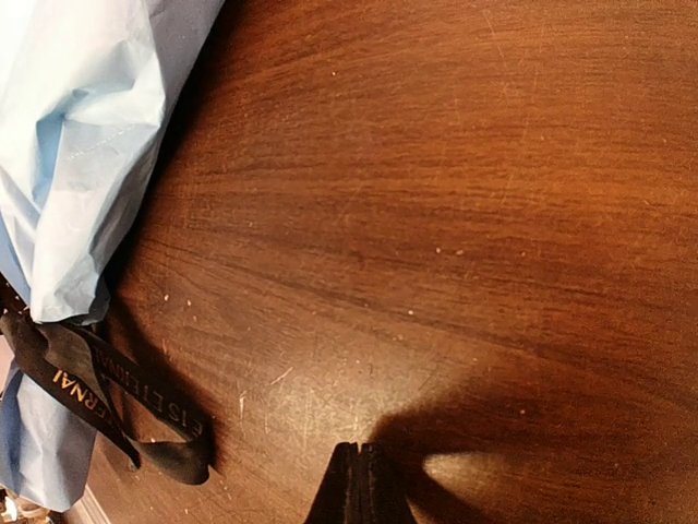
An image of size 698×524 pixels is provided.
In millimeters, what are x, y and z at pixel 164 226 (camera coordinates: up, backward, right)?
(16, -162, -92)

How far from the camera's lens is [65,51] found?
93 mm

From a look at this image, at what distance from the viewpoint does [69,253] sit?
0.139 meters

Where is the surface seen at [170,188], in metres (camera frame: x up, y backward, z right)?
(0.034, -0.160, -0.088)

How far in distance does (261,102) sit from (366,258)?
0.075m

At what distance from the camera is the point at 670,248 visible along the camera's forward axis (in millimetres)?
58

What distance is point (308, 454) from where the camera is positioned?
0.354 ft

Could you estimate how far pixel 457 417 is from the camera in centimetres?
8.3

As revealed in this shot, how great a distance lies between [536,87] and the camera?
7.4 centimetres

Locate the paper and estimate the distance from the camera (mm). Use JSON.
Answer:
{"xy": [87, 142], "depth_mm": 121}

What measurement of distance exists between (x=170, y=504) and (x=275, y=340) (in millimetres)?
153

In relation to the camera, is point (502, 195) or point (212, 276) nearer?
point (502, 195)

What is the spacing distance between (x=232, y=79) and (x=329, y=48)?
0.052 meters

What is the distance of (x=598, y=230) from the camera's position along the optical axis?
6.7 cm

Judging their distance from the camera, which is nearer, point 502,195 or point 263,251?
point 502,195

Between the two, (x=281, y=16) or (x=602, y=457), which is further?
(x=281, y=16)

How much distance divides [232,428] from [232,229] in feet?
0.253

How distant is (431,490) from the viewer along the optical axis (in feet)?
0.277
